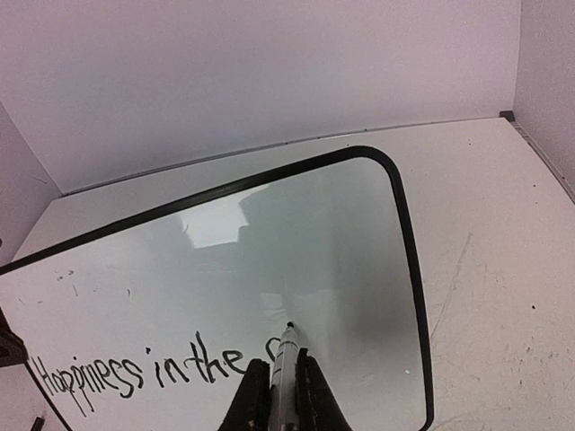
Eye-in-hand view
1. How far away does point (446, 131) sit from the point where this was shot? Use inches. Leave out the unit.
18.1
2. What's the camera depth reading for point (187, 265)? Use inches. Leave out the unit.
6.2
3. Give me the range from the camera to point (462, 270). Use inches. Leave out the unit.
11.2
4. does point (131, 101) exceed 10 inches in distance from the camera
yep
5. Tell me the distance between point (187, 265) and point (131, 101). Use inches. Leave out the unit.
21.7
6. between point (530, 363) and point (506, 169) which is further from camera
point (506, 169)
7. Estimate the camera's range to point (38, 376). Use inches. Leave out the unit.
7.0
